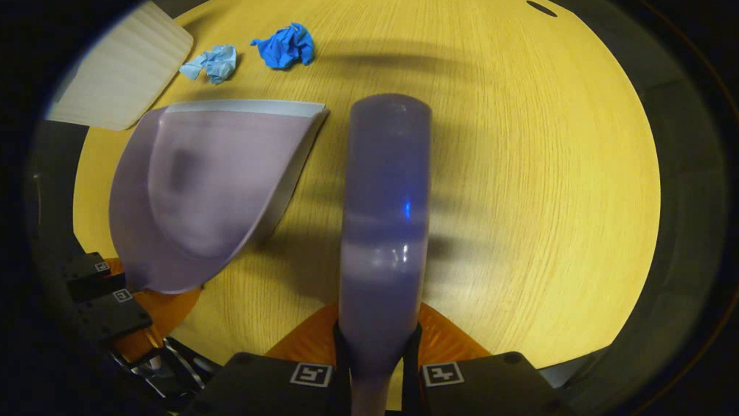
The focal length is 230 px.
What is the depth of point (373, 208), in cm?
8.7
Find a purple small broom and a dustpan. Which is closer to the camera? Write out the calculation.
Purple small broom: pixel (385, 207), depth ≈ 8.6 cm
Dustpan: pixel (210, 178), depth ≈ 15.1 cm
Depths: 8.6 < 15.1
Answer: purple small broom
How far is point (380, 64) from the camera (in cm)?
13.9
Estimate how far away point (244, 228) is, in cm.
14.7
